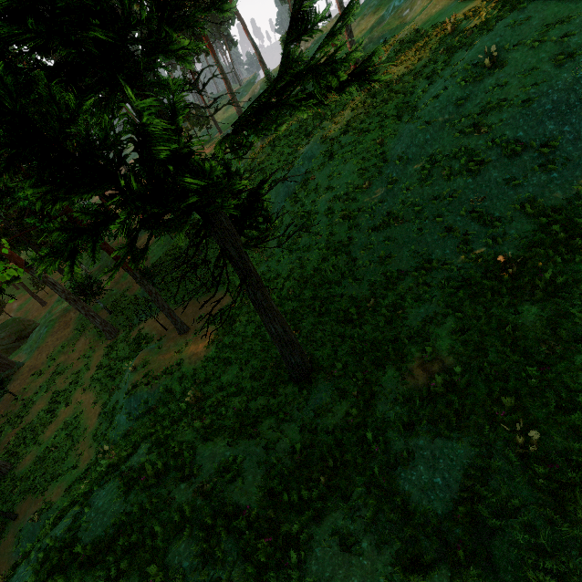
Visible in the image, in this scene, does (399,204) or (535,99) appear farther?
(399,204)

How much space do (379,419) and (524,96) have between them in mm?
12869

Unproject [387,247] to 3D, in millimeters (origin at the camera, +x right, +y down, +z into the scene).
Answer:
(4504, -2016, 13640)

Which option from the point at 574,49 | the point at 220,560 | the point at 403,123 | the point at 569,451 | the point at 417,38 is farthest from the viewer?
the point at 417,38

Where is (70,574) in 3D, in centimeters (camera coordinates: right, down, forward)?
(-507, 653, 673)

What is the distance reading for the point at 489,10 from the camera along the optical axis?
15449 mm

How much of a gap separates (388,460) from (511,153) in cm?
1150

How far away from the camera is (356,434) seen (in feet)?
28.0

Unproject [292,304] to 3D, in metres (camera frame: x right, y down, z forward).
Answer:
(0.08, 0.74, 16.03)

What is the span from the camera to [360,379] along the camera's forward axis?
398 inches

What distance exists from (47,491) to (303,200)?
2509 centimetres

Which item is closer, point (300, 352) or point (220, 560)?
point (220, 560)

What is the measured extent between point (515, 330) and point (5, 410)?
1494 inches

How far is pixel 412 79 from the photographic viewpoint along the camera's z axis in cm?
1807

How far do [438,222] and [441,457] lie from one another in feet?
29.9

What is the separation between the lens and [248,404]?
1172 centimetres

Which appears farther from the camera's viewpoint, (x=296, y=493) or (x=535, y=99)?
(x=535, y=99)

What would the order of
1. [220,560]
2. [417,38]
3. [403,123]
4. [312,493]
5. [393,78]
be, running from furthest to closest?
[417,38] > [393,78] > [403,123] > [312,493] > [220,560]

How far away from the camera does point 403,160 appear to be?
1470 cm

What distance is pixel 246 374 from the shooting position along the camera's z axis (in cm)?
1458

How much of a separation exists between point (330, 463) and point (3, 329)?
161ft

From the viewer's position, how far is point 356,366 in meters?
10.9

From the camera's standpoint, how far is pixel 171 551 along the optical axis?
6.36 m
